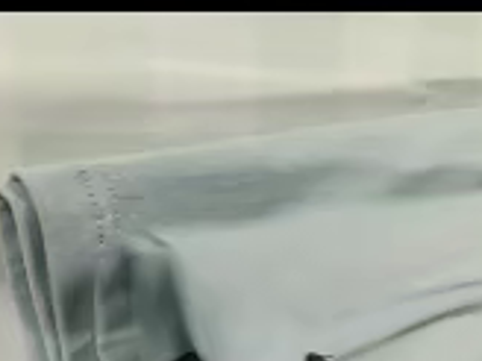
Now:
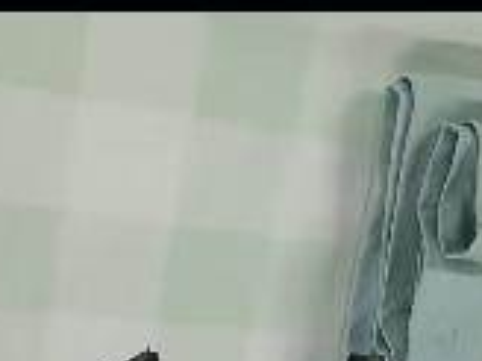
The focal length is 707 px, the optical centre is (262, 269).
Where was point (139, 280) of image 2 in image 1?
out of view
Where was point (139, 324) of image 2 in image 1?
out of view
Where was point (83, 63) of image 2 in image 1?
out of view
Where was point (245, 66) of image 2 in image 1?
out of view
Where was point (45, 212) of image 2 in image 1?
out of view
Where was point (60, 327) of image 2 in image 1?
out of view
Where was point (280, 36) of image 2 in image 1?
out of view
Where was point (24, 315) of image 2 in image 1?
out of view
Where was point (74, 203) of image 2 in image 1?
out of view
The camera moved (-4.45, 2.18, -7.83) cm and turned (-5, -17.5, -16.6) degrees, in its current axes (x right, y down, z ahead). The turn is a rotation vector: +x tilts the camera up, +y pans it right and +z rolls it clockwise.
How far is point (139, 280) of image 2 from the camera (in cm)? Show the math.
Same point in image 1: out of view, so can't triangulate
Estimated depth ~ 25.9 cm
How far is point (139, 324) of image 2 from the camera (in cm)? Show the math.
Same point in image 1: out of view, so can't triangulate
Estimated depth ~ 26.4 cm
